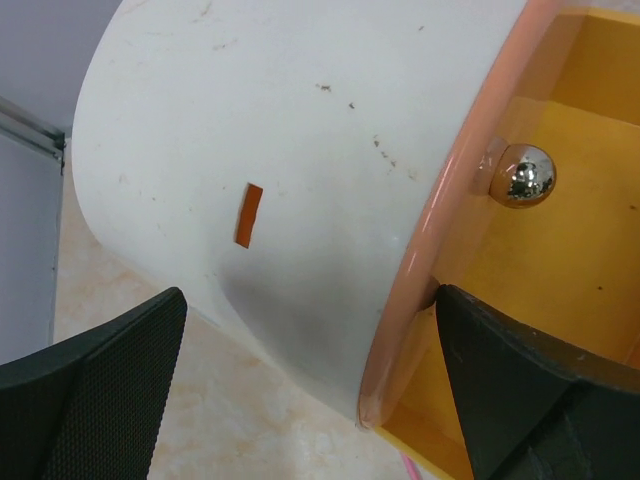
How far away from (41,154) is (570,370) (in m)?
0.665

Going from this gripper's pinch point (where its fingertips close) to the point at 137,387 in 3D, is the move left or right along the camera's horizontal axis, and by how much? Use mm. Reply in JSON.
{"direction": "left", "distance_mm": 42}

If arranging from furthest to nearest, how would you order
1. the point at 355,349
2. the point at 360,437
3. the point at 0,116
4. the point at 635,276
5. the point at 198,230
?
the point at 0,116 > the point at 360,437 > the point at 635,276 > the point at 198,230 > the point at 355,349

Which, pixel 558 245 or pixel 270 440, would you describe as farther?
pixel 270 440

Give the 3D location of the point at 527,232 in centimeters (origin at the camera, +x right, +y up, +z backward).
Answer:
(12.0, 0.4, -25.3)

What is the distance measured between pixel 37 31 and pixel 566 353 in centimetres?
54.2

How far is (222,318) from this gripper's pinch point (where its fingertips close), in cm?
4.6

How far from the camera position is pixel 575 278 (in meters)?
0.239

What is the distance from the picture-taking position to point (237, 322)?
0.549 ft

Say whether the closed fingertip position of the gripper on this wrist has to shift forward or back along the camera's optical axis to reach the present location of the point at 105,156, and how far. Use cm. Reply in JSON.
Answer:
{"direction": "forward", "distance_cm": 2.9}

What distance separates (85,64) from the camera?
1.594ft

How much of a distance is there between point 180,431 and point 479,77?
39.2 cm

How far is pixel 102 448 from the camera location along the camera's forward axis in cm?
8.9

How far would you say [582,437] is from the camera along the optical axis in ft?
0.228

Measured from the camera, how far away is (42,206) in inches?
22.01

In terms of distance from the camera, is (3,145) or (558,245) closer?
(558,245)

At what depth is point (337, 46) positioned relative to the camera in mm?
136

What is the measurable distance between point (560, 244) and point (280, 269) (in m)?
0.181

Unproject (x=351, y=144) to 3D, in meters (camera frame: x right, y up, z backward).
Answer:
(0.009, 0.028, -0.129)

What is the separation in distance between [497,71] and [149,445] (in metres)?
0.139

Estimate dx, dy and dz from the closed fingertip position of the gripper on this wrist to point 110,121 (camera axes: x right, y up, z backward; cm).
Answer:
(-8.3, 6.8, -2.6)

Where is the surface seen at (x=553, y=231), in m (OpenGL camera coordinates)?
(0.133, 0.005, -0.249)

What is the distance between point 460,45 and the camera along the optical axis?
124mm

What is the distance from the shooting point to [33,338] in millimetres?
510

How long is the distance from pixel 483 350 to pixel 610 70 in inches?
7.52

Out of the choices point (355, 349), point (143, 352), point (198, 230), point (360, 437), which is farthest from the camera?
point (360, 437)

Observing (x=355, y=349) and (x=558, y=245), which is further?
(x=558, y=245)
